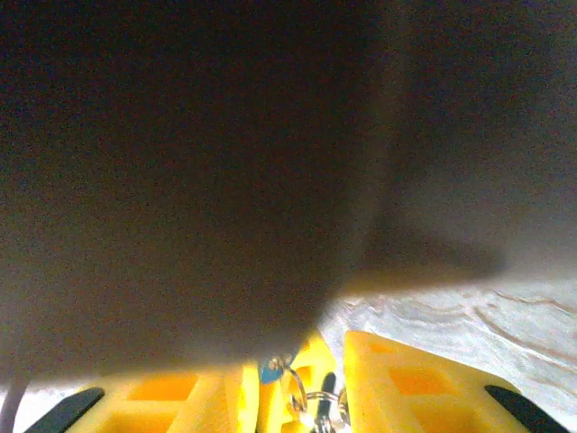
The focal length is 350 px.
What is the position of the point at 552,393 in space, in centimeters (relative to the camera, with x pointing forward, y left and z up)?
(11.9, -8.9, -6.1)

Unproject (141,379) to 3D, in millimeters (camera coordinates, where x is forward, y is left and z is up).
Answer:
(70, 30, -33)

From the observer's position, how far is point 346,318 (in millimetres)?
288

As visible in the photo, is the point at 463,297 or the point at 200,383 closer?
the point at 200,383

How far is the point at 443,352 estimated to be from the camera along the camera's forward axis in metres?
0.173

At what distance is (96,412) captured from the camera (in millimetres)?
58

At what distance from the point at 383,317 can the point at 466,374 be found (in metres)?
0.164

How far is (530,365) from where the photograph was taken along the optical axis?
12.5cm

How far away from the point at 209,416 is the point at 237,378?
27 millimetres

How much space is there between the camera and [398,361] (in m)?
0.073

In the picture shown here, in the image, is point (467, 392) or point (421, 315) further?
point (421, 315)

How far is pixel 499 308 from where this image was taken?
0.133 m

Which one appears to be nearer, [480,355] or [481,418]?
[481,418]

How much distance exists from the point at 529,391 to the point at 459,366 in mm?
86

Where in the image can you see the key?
[312,402]

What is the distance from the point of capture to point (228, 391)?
3.03 inches

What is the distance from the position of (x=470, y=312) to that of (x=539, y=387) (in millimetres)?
34

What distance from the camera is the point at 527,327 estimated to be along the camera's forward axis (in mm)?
123
